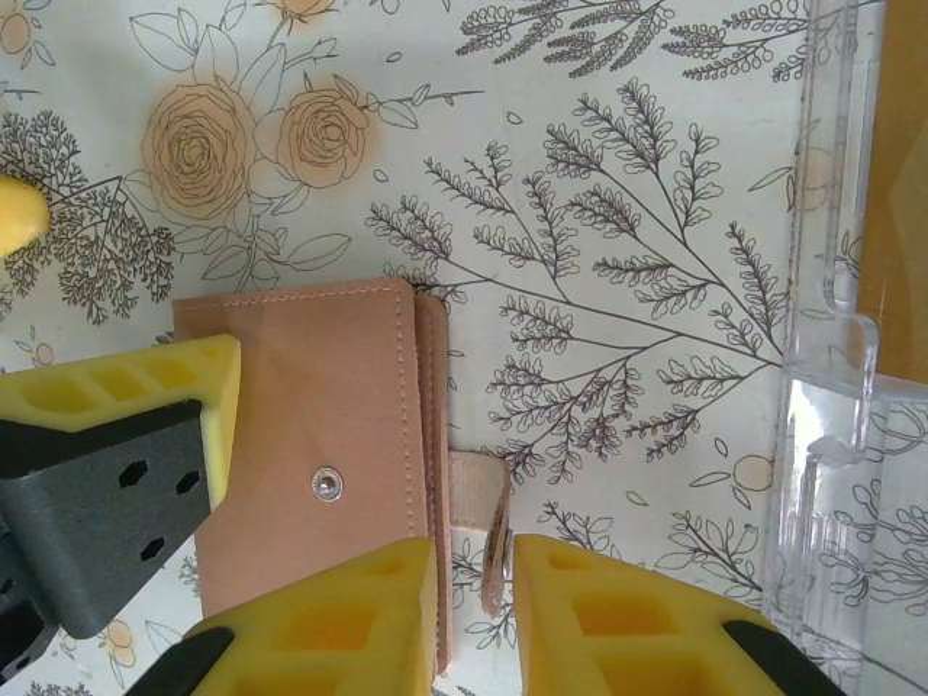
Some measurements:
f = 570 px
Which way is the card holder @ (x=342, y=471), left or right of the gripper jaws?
Left.
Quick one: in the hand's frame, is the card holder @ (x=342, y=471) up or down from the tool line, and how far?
Down: 0.021 m.
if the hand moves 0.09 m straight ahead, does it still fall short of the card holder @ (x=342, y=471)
Nope.
